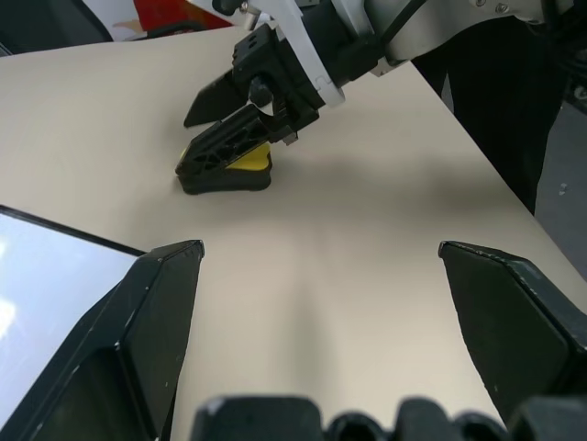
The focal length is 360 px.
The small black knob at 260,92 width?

0.6 inches

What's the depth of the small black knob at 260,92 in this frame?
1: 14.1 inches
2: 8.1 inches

2

